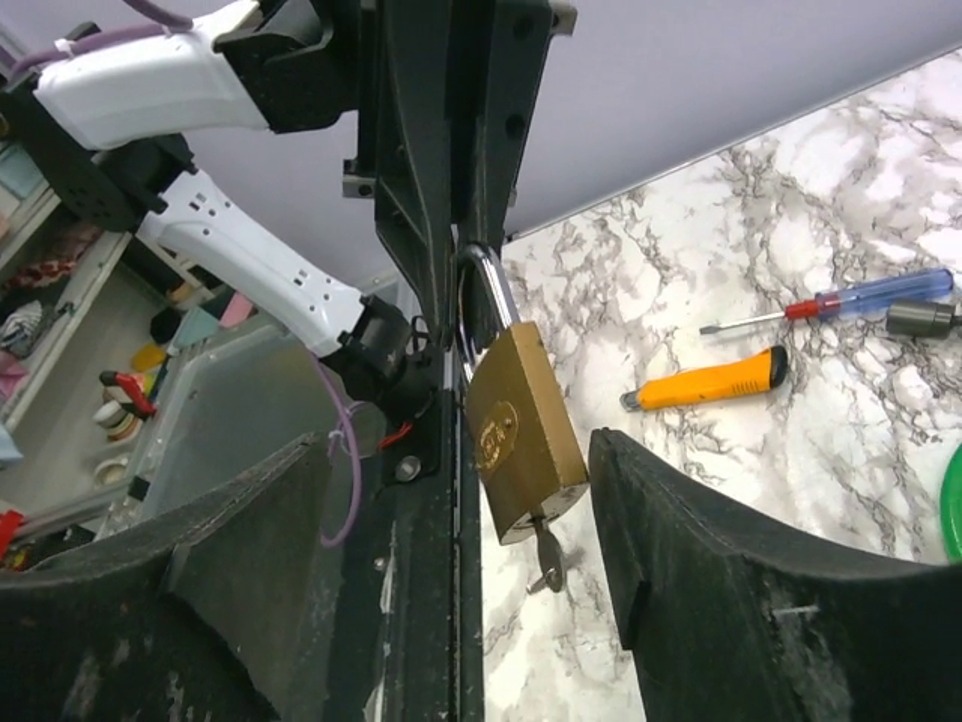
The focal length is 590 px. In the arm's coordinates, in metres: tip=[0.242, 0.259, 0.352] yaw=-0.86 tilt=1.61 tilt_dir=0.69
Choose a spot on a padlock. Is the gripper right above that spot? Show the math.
Padlock: at (529, 459)
Where the gripper would land: (528, 516)
Offset right in the image ≈ 0.006 m
Offset up in the image ≈ 0.012 m
Image right, in the arm's axes = (cos(yaw), sin(yaw)) = (cos(-0.86), sin(-0.86)) = (0.652, -0.758)
Image up, in the arm's axes = (-sin(yaw), cos(yaw)) = (0.758, 0.652)
Move = offset right × image right + offset up × image up = 0.006 × (0.652, -0.758) + 0.012 × (0.758, 0.652) = (0.013, 0.003) m
Goal = tip + move = (0.242, 0.259) + (0.013, 0.003) = (0.255, 0.262) m
Distance to move = √(0.013² + 0.003²) = 0.013 m
Lined up (within 0.02 m)? 0.013 < 0.02, so yes
